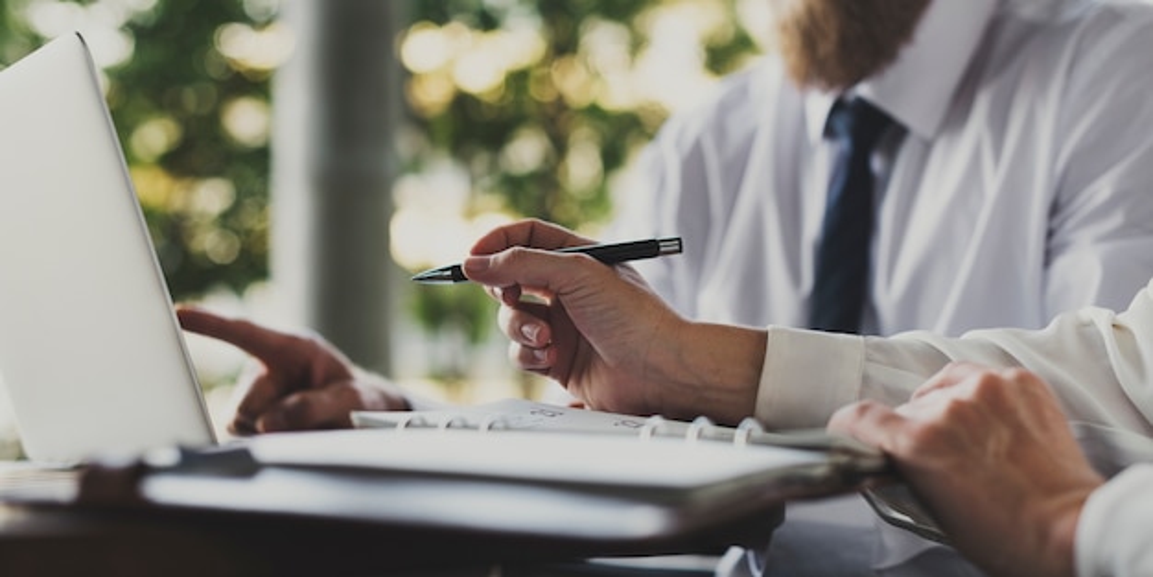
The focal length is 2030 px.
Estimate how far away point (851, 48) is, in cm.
168.5
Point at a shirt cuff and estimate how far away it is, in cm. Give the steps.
Position in the image: (807, 376)
Edge pixels: (756, 415), (861, 338)
Size in pixels = sqrt((861 - 756)**2 + (415 - 338)**2) = 130 px
True size ~ 7.4 cm
Distance from the camera = focal length * true size / size in pixels = 2030 * 7.4 / 130 = 115.6 cm
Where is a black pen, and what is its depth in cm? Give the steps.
Position in the image: (588, 249)
Edge pixels: (413, 279), (680, 244)
Size in pixels = sqrt((680 - 413)**2 + (279 - 244)**2) = 269 px
True size ~ 15.8 cm
Distance from the camera = focal length * true size / size in pixels = 2030 * 15.8 / 269 = 119.2 cm
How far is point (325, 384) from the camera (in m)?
1.449
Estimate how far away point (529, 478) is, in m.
0.823
